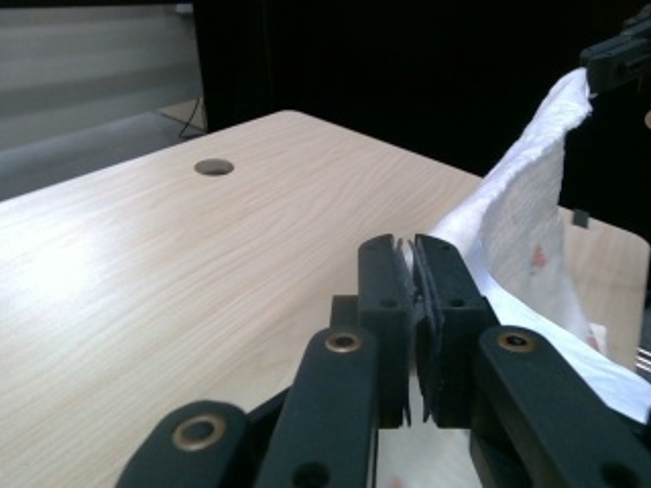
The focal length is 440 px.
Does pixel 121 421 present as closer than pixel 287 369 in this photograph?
Yes

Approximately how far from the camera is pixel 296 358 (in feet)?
1.127

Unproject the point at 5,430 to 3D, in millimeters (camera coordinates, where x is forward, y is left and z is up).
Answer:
(286, 195, -114)

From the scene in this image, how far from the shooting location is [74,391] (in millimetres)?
310

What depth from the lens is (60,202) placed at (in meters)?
0.492

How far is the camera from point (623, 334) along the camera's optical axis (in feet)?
1.279

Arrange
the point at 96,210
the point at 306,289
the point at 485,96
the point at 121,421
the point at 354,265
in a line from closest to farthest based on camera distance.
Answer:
the point at 121,421, the point at 306,289, the point at 354,265, the point at 96,210, the point at 485,96

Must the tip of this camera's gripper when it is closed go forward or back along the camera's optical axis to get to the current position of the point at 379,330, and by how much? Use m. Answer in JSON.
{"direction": "back", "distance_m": 0.035}

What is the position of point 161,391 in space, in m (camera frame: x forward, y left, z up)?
(0.314, 0.112, -0.102)

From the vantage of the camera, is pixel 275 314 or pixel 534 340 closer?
pixel 534 340

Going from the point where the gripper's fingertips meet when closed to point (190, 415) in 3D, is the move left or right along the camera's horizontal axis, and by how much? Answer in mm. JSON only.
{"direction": "left", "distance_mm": 37}

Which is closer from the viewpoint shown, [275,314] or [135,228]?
[275,314]

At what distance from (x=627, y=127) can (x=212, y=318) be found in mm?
1165

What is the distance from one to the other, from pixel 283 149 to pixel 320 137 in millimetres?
79

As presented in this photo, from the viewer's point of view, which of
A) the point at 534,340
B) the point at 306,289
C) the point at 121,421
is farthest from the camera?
the point at 306,289

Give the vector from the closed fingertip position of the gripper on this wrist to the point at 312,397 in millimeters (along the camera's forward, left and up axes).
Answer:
(-53, 21, -13)

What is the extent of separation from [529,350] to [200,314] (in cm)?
34.0

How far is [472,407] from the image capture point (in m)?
0.074

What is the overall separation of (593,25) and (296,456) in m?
1.247

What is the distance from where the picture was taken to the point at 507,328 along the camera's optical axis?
7.2 centimetres

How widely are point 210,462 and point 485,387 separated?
4.0 centimetres

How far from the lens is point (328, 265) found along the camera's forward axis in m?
0.441

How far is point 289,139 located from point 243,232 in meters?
0.255

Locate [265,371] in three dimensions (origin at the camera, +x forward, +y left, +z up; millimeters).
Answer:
(332, 44, -94)

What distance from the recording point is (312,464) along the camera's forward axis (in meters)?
0.049

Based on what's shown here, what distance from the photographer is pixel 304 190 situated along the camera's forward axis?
1.841 ft

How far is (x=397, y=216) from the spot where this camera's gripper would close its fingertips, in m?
0.422
